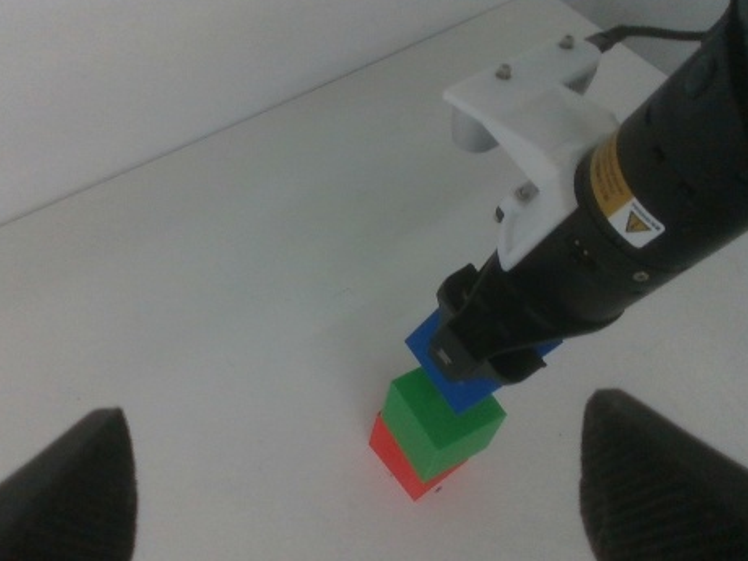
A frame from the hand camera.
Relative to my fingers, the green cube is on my right.
